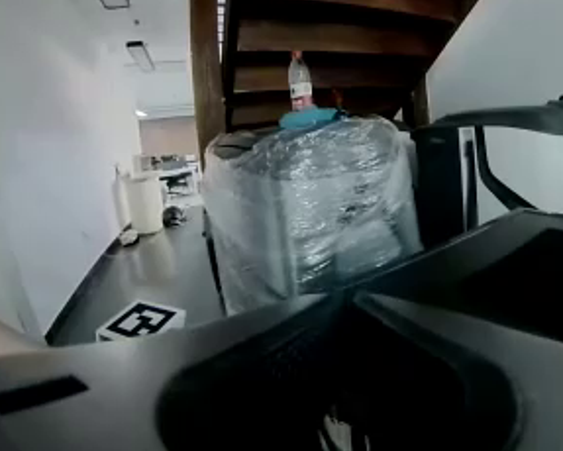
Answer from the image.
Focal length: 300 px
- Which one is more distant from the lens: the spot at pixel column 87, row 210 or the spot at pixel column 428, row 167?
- the spot at pixel column 87, row 210
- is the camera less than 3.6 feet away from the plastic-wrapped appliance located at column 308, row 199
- yes
